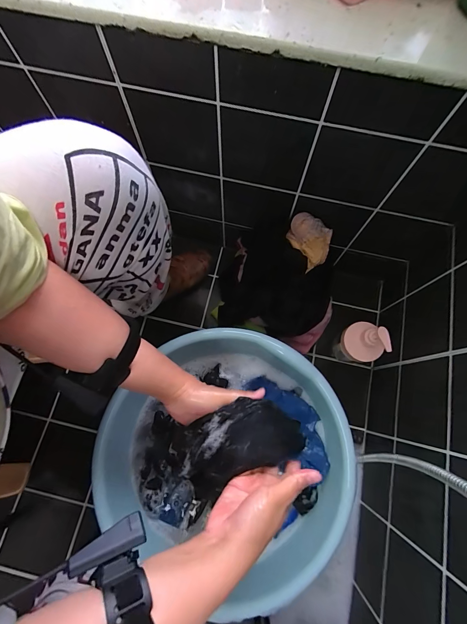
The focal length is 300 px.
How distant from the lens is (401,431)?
550 mm

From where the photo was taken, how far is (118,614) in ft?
0.78

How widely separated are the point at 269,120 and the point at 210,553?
0.54 meters

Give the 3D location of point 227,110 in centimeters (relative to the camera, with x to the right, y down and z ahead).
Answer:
(-0.8, -29.4, 43.2)

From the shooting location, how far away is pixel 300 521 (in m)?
0.55

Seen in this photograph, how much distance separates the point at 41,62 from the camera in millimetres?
424

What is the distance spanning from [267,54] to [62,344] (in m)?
0.41

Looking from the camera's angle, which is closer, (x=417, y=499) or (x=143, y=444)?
(x=417, y=499)

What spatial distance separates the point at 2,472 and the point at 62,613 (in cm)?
49.2

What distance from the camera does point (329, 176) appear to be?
499 millimetres

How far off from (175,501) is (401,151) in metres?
0.70

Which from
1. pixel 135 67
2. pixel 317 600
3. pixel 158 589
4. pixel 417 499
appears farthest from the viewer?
pixel 317 600

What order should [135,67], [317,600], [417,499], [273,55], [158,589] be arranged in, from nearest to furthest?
[158,589], [273,55], [135,67], [417,499], [317,600]

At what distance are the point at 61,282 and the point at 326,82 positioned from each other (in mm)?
390

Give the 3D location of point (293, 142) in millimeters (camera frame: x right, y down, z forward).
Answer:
(92, -262, 457)

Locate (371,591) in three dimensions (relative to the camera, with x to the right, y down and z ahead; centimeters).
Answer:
(26.3, 53.3, 56.4)

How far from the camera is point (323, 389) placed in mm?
541

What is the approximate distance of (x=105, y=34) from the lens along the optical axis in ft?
1.21

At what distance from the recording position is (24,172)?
282 mm

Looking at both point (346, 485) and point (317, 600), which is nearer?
point (346, 485)

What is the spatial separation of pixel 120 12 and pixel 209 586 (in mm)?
614

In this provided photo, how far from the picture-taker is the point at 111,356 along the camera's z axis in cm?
35.3

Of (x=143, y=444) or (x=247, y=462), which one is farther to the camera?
(x=143, y=444)
